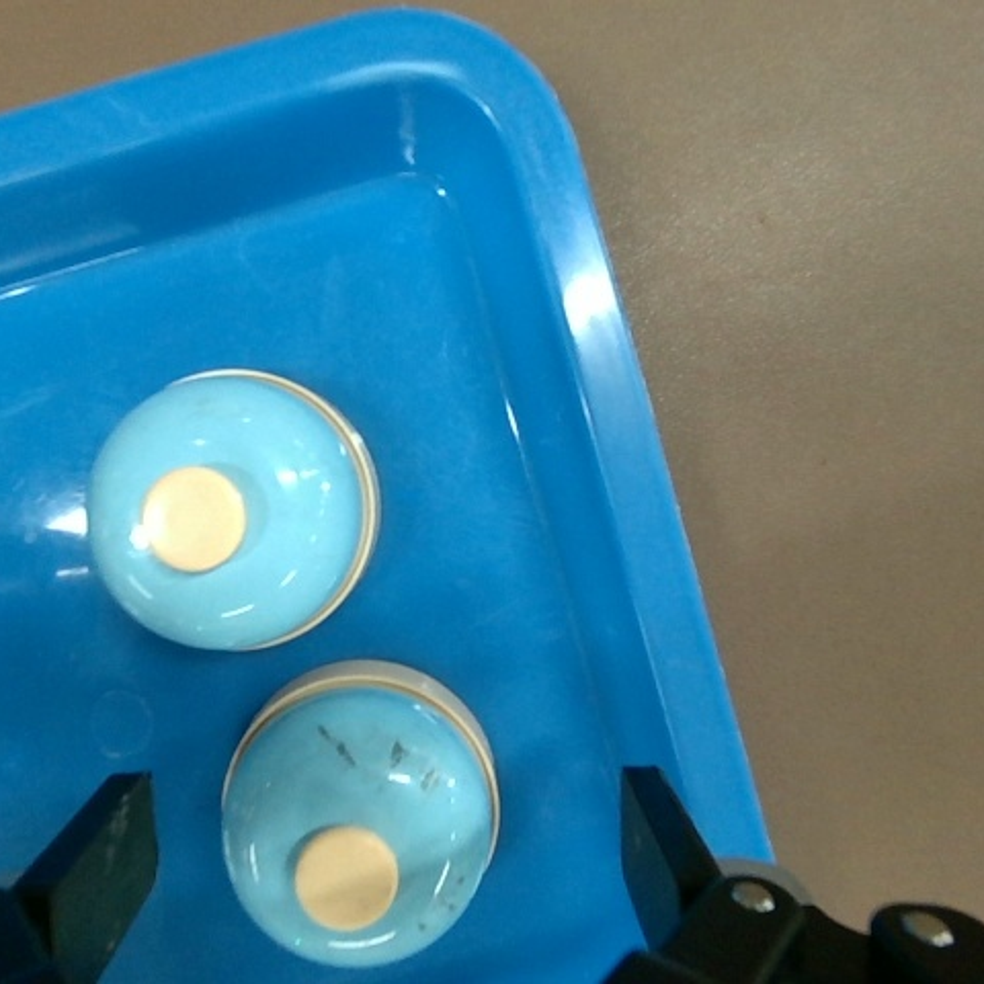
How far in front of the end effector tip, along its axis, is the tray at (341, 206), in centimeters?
about 4.3 cm
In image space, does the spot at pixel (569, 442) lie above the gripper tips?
yes
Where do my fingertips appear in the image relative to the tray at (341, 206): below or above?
below
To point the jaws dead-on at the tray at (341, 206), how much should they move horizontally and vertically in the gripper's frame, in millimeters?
12 mm to the left and 126 mm up
